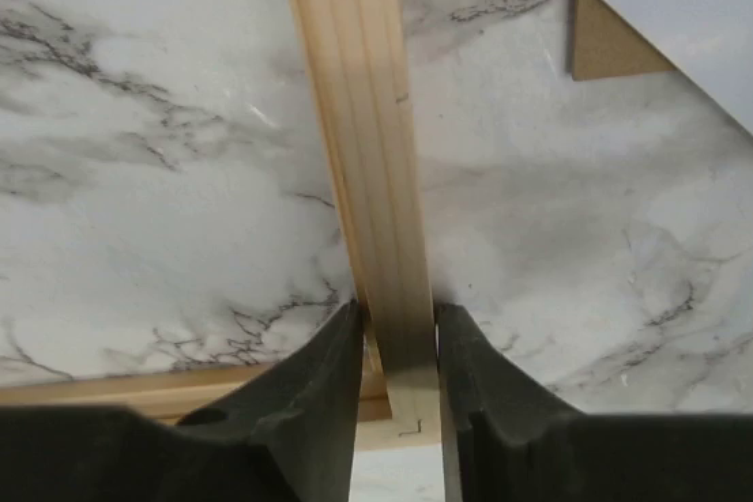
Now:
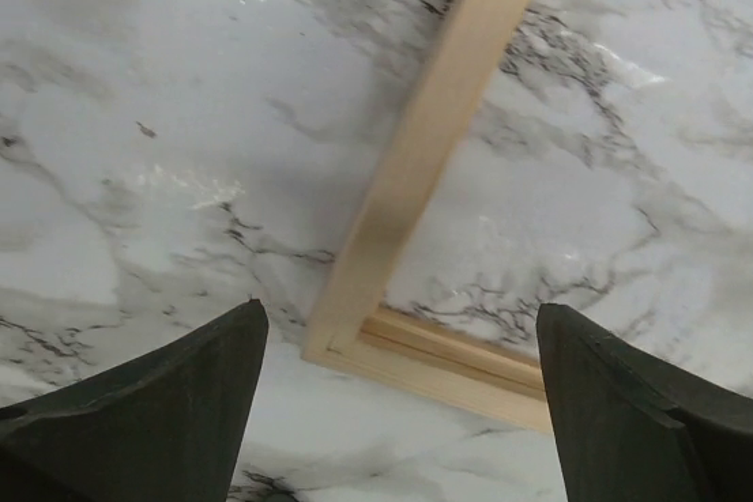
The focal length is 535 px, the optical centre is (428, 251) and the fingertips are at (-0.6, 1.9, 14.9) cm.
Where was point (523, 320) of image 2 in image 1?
[252, 357]
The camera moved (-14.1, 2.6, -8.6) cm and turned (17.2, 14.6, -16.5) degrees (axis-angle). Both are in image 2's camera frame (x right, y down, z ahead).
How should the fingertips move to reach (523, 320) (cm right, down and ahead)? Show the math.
Match in image 1: (252, 357)
Lens distortion: small
With the camera's turn undone = (252, 357) rotated by (-17.2, -14.6, 16.5) degrees = (-4, 474)
Shift in x = -4 - 523 = -527 px
Pixels from centre = -4 - 428 = -432 px
Depth = (focal length * move right - pixels from centre * move ahead) / shift = (535 * (-14.1) - (-432) * (-8.6)) / (-527) = (-7543.5 - 3715.2) / (-527) = -11258.7 / (-527) = 21.4 cm
Right of the camera = (x - centre x) * depth / focal length = (523 - 428) * 21.4 / 535 = 3.8 cm
Down from the camera = (y - centre y) * depth / focal length = (320 - 251) * 21.4 / 535 = 2.8 cm
Offset = (right, down, depth) - fingertips = (3.8, 2.8, 21.4) - (-0.6, 1.9, 14.9) = (4.4, 0.9, 6.5) cm
Between the fingers? no
